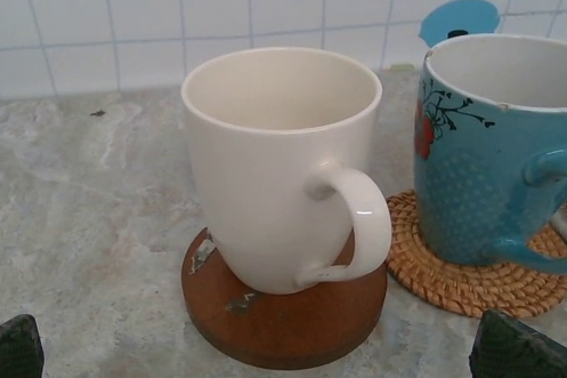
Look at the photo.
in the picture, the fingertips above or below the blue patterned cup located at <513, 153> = below
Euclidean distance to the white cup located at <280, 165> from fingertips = 8 centimeters
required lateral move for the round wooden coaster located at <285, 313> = right
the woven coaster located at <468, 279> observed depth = 24 centimeters
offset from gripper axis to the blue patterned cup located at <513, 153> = right by 11 centimeters, up by 0 centimeters
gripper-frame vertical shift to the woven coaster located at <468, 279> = down by 8 centimeters
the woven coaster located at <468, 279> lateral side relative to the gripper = right
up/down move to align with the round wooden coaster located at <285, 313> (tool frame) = down by 8 centimeters
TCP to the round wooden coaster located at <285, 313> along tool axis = 9 centimeters
